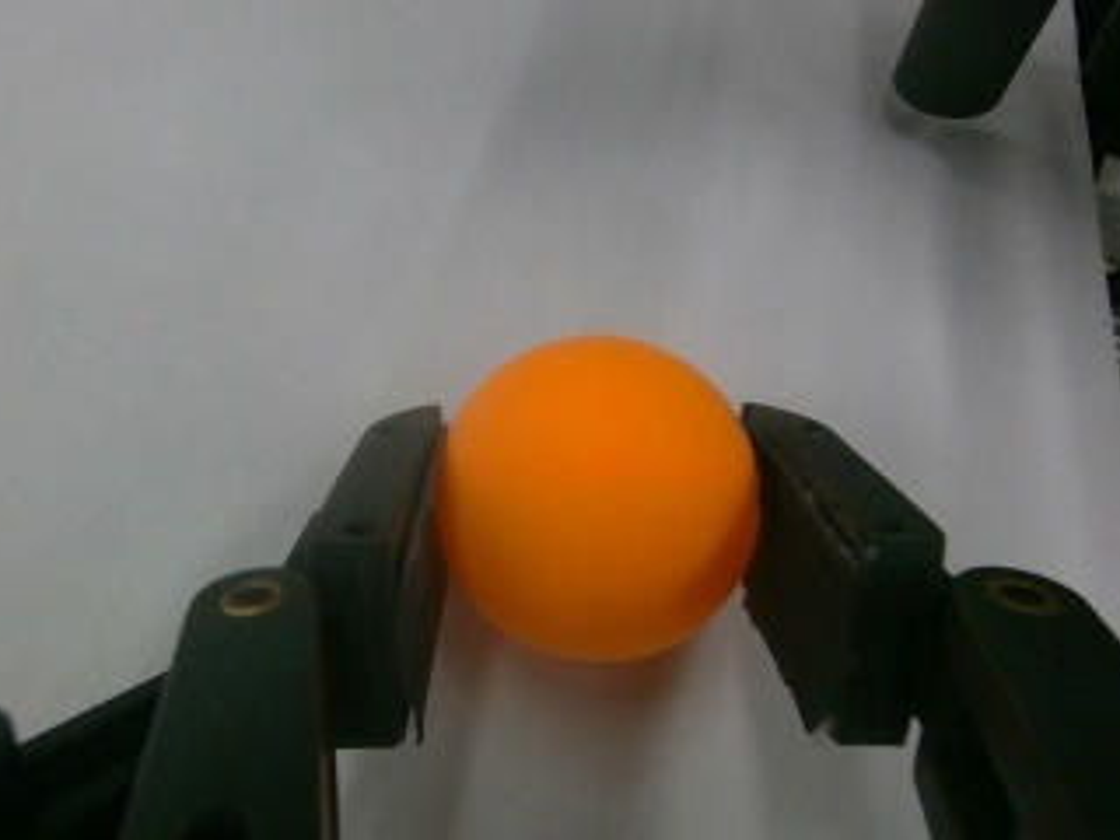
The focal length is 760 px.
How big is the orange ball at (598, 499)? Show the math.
True size: about 3.5 cm
Edges: (598, 337), (598, 659)
Apparent size = 659 - 337 = 322 px
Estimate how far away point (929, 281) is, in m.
0.157
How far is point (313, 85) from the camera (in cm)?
16.5
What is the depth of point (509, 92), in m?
0.172
